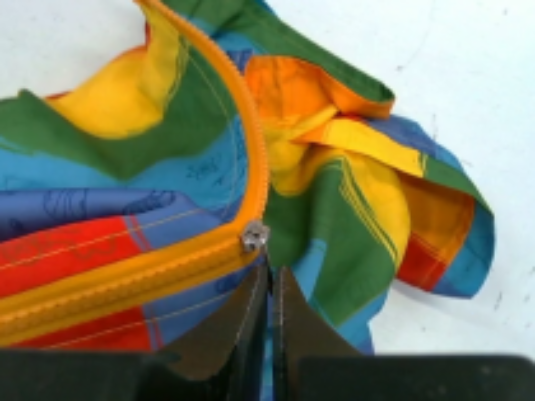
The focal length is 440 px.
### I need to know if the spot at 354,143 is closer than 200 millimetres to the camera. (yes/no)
No

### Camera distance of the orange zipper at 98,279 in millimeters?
163

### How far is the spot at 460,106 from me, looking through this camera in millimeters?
368

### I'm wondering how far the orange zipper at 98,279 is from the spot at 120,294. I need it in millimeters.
10

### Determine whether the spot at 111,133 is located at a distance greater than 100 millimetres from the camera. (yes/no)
Yes

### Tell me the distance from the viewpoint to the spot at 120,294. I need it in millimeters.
160

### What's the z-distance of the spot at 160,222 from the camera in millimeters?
211

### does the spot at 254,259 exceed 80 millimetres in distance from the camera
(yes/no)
Yes

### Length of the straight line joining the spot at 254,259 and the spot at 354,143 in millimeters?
153

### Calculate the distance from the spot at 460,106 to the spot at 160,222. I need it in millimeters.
279

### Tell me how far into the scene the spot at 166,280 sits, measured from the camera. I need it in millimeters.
160

